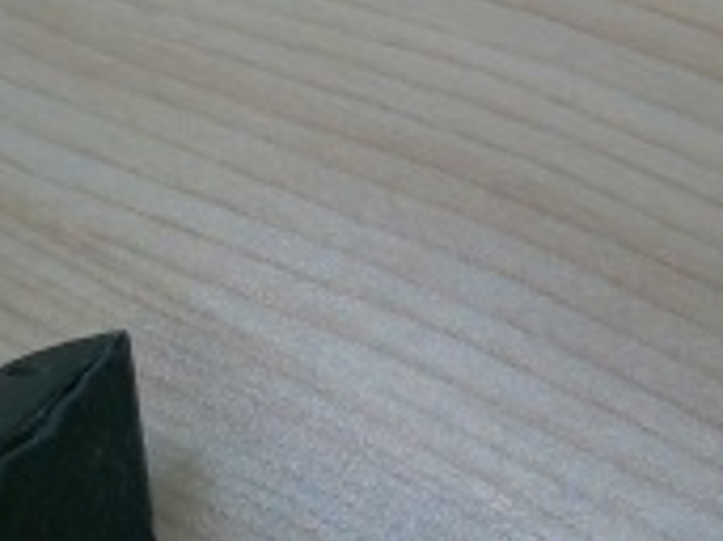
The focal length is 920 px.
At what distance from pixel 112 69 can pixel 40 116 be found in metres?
0.011

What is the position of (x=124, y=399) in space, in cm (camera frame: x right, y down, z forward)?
(-2.0, 1.1, 8.3)

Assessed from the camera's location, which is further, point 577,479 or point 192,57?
point 192,57

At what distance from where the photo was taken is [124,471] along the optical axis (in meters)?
0.082

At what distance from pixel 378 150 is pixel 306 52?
0.020m

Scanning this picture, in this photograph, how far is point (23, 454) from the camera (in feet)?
0.221

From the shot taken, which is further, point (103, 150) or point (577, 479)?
point (103, 150)

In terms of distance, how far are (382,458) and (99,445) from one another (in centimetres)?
3.2

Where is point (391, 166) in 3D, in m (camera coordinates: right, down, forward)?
(0.004, -0.013, 0.118)

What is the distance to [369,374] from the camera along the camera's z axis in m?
0.104

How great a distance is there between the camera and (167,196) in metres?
0.120

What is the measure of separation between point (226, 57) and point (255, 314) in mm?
41

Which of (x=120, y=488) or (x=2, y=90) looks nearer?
(x=120, y=488)

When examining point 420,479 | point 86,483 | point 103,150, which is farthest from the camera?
point 103,150

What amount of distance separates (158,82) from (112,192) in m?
0.018

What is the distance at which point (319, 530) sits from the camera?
9.6 cm

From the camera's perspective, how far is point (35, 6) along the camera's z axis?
14.0 centimetres

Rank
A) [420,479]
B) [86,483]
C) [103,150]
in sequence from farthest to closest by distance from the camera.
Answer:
[103,150], [420,479], [86,483]

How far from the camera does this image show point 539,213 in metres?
0.112

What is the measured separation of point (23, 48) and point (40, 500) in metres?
0.086

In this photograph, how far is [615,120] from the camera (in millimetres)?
118

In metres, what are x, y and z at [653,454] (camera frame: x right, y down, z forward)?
(0.031, 0.020, 0.095)

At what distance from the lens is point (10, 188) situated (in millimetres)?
124
